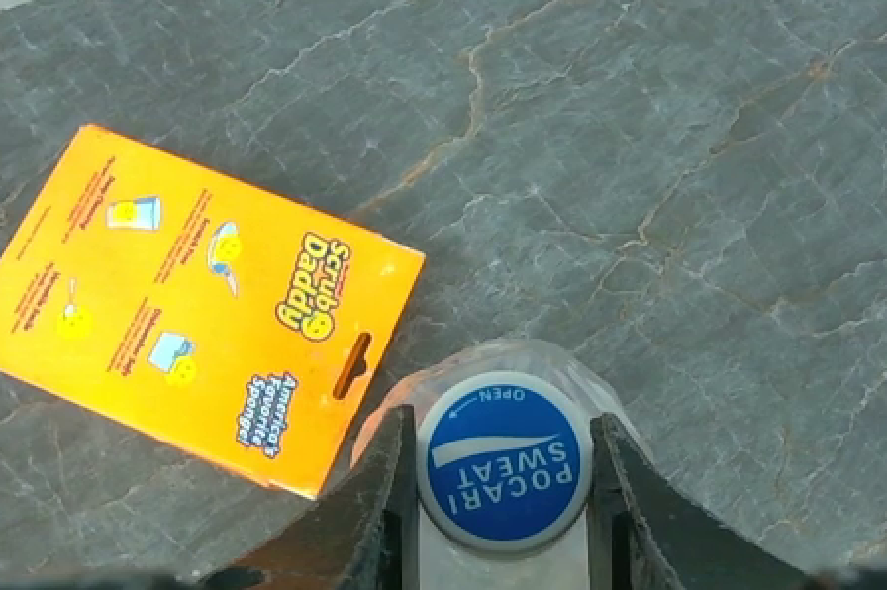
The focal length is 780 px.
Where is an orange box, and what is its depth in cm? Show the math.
Position in the image: (183, 301)
Endpoints: (19, 230), (367, 379)
Size in pixels = sqrt((367 - 19)^2 + (379 - 230)^2) = 379 px
Actual size ≈ 14.9 cm
Distance from the camera = focal length * actual size / size in pixels = 780 * 14.9 / 379 = 30.7 cm
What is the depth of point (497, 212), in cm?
35.1
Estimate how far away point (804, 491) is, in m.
0.320
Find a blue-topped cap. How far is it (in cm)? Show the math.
Position in the image: (505, 440)
Endpoints: (418, 462), (591, 462)
Size in pixels = 591 - 418 = 173 px
Actual size ≈ 2.7 cm
Distance from the camera = focal length * actual size / size in pixels = 780 * 2.7 / 173 = 12.2 cm
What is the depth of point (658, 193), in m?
0.354
